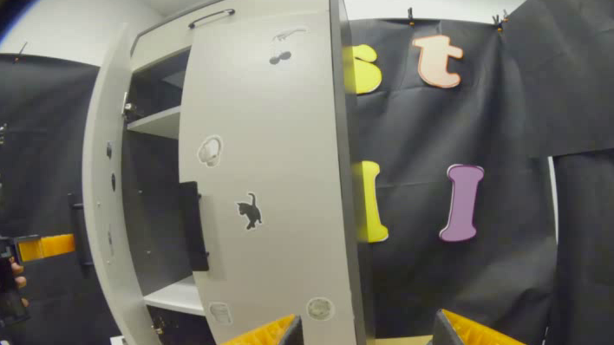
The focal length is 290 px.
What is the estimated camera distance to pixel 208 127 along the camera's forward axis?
0.445m

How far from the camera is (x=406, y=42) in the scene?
0.990 m

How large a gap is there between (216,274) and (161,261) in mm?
330

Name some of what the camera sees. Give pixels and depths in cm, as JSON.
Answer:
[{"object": "white shelf", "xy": [173, 294], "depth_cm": 56.6}]

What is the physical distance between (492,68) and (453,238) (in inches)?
31.29

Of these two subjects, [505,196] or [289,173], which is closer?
[289,173]

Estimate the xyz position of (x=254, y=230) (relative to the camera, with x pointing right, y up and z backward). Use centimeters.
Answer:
(-8.2, -9.7, -41.1)

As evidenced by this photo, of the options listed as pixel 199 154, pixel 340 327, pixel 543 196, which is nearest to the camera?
pixel 340 327

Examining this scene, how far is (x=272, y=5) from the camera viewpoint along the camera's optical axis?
471mm

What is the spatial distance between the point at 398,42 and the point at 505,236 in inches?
38.60

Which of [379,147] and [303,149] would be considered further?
[379,147]

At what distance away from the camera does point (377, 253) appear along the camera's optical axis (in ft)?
2.999

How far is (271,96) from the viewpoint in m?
0.430

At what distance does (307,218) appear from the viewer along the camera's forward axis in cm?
39.9

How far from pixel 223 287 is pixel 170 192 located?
16.53 inches

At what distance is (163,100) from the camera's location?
27.24 inches

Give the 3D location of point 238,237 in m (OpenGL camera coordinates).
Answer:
(-0.111, -0.110, -0.415)

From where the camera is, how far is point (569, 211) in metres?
0.540
